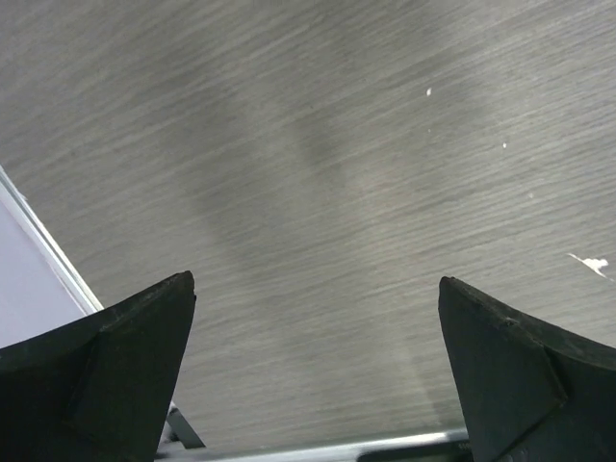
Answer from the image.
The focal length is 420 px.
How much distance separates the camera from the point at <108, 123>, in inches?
The depth is 9.7 inches.

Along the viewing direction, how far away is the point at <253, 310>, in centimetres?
About 28.3 centimetres from the camera.

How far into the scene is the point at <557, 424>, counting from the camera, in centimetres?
7.3 centimetres, roughly.

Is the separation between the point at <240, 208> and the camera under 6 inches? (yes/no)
no

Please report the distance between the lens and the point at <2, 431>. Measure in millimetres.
Its depth is about 62 millimetres.

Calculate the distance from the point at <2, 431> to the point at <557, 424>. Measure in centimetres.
Straight line: 9.1 centimetres.

